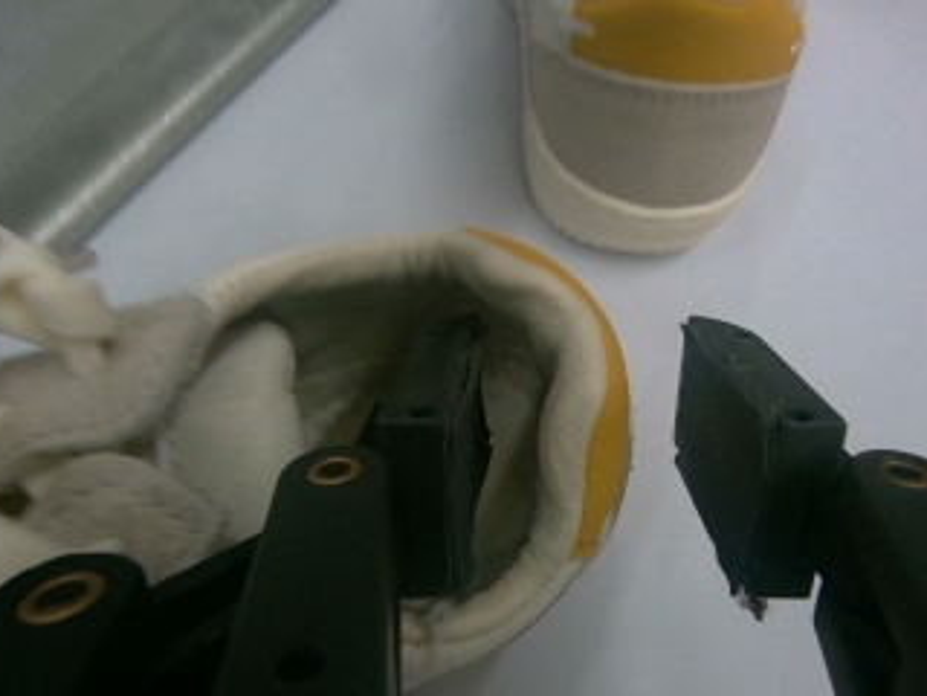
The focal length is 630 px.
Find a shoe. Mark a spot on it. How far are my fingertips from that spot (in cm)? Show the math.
Where the fingertips would meet: at (578, 390), depth: about 11.4 cm
Shoe: at (653, 73), depth: about 12.3 cm
Forward = object depth - fingertip depth = 12.3 - 11.4 = 0.9 cm
Right of the fingertips: about 1.6 cm
Down from the fingertips: about -6.1 cm
Distance = sqrt(forward^2 + right^2 + down^2) = sqrt(0.9^2 + 1.6^2 + (-6.1)^2) = 6.4 cm
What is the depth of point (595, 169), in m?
0.146
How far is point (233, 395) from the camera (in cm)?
9.3
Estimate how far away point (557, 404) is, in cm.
7.9
